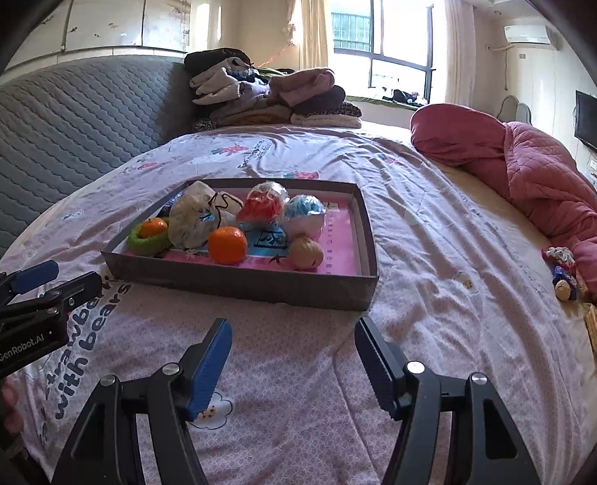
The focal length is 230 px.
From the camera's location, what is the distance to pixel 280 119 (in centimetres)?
119.6

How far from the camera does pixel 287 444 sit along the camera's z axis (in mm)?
100

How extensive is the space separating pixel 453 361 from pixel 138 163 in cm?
90.4

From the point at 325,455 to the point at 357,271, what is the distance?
0.540ft

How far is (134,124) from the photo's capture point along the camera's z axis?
0.782m

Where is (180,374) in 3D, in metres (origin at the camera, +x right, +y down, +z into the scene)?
(-0.042, 0.046, 0.065)

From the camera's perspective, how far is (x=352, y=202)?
1.160 ft

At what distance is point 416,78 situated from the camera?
253.6cm

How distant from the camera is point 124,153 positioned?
2.474 feet

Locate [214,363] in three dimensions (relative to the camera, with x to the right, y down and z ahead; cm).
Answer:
(-3.6, 5.1, 8.5)

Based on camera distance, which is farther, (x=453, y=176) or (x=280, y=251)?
(x=453, y=176)

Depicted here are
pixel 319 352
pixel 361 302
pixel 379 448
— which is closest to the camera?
pixel 379 448

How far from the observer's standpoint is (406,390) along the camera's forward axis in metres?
0.063

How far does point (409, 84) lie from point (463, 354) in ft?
12.548

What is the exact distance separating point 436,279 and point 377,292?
76 mm

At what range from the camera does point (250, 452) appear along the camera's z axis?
0.095 m

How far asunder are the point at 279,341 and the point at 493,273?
269 millimetres

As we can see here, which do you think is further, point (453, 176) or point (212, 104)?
point (212, 104)

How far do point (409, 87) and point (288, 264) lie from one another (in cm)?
377.0

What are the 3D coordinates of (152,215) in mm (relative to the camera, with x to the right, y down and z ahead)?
(-223, -46, 307)

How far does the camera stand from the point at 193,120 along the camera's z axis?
121.3 centimetres

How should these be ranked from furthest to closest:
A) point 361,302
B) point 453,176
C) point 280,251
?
1. point 453,176
2. point 280,251
3. point 361,302

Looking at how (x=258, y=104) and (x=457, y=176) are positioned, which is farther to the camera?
(x=258, y=104)
